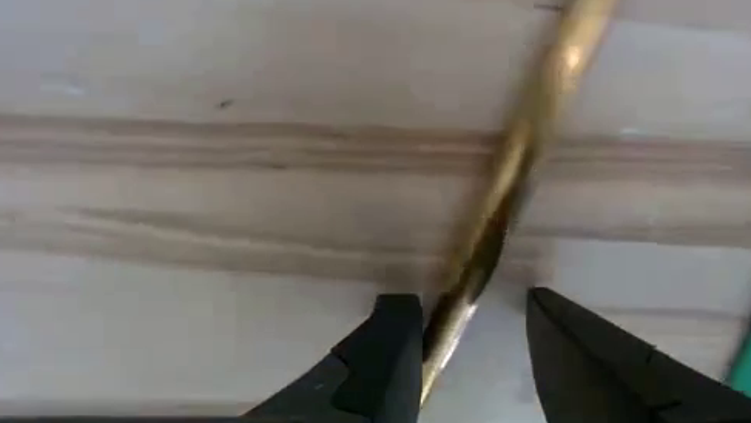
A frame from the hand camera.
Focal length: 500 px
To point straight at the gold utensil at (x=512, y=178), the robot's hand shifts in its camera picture up.
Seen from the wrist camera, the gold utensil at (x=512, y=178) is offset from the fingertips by 0.5 centimeters right.
